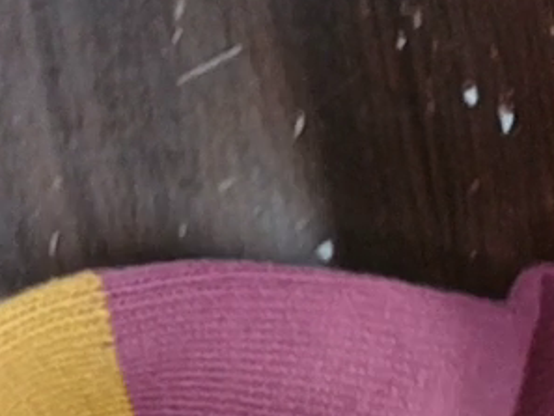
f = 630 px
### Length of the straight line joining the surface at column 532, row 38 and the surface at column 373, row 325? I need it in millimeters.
69 mm

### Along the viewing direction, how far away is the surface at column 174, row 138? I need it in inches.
4.1 in

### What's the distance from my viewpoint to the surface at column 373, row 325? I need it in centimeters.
10.1 cm

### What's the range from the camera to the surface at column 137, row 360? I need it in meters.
0.090 m

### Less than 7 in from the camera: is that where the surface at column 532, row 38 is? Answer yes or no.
yes

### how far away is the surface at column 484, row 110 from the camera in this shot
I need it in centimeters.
11.7 cm

